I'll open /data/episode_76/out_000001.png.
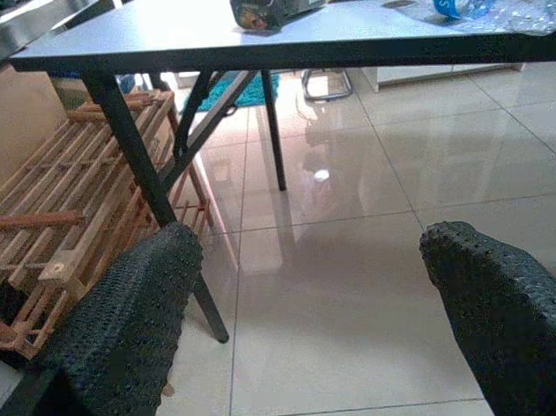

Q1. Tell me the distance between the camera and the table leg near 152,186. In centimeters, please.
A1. 53.3

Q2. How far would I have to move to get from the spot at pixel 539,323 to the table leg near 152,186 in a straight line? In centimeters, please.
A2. 52.9

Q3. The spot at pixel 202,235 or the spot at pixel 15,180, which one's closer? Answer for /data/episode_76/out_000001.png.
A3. spot at pixel 15,180

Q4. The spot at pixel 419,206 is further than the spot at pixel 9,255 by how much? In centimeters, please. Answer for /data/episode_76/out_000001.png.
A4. 52.7

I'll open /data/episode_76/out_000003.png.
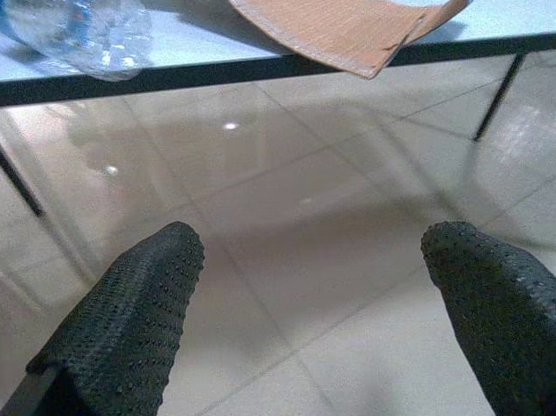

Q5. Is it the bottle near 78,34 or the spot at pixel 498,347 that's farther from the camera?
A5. bottle near 78,34

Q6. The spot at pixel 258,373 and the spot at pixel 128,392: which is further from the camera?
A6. spot at pixel 258,373

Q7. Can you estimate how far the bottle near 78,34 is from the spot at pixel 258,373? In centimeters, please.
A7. 67.3

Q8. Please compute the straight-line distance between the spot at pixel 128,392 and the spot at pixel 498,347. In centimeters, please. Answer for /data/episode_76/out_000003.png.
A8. 6.9

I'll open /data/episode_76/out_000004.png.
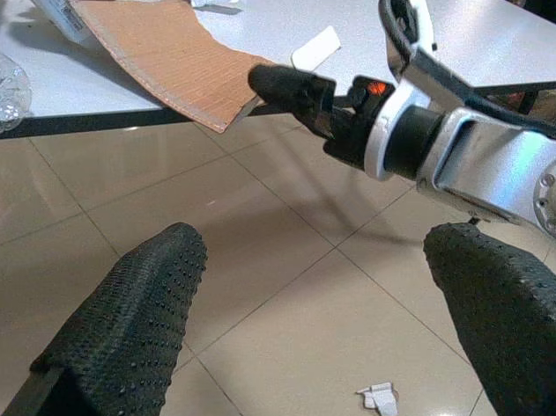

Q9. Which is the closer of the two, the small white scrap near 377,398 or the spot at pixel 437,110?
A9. spot at pixel 437,110

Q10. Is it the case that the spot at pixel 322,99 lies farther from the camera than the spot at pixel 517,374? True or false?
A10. True

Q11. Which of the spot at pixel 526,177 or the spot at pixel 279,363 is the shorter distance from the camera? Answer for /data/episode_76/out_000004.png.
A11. spot at pixel 526,177

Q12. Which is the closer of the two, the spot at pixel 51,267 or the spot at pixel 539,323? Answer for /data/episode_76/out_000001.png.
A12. spot at pixel 539,323

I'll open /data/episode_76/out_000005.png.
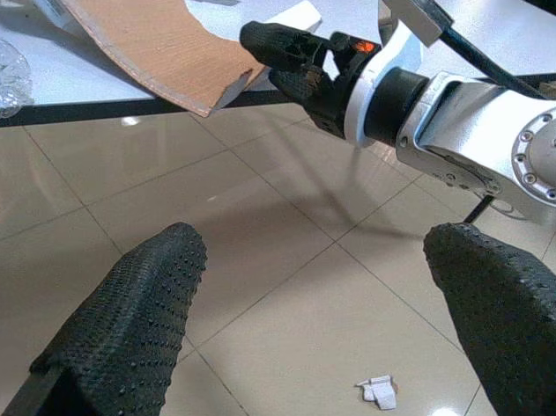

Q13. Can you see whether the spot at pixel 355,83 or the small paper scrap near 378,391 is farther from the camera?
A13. small paper scrap near 378,391

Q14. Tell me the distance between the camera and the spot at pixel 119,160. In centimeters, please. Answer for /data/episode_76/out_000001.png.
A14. 66.7

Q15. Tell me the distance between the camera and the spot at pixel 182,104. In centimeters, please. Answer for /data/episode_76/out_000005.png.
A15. 27.0

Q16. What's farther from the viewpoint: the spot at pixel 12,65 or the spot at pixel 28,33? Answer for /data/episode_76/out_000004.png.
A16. spot at pixel 28,33

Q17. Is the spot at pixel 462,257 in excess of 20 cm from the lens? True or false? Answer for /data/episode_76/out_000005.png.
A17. False

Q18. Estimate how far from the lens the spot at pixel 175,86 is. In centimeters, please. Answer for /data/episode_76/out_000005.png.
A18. 27.5

